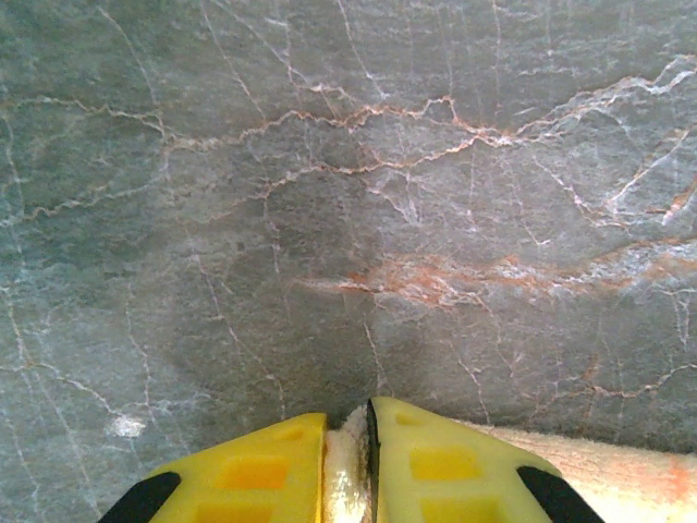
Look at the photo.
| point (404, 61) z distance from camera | 8 centimeters |
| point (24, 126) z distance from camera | 8 centimeters |
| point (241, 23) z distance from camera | 8 centimeters |
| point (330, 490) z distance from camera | 8 centimeters |
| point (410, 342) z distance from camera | 9 centimeters |
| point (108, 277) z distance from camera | 8 centimeters |
